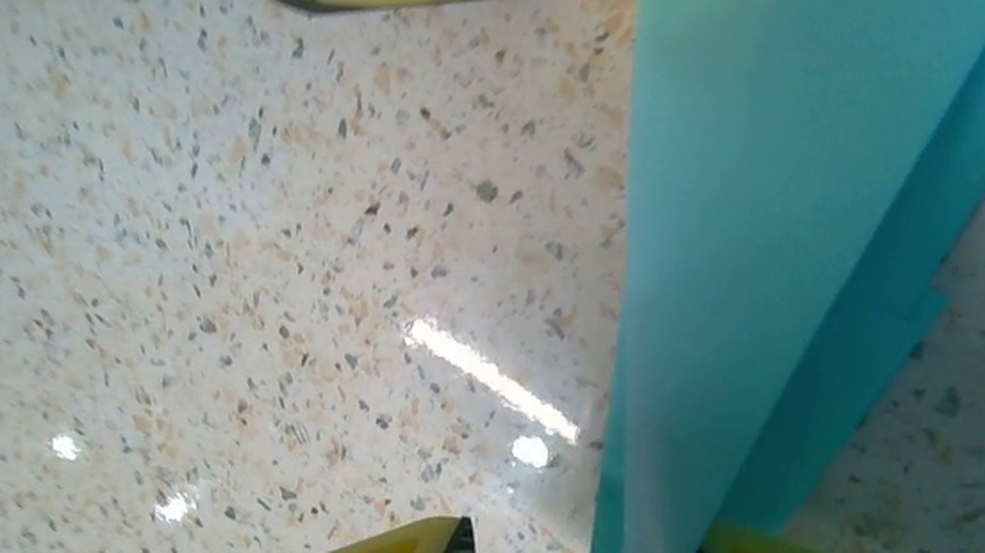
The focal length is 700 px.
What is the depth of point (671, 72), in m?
0.095
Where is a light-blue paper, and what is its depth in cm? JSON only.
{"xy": [836, 90], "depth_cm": 8.5}
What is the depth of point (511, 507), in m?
0.118
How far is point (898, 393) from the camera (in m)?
0.092
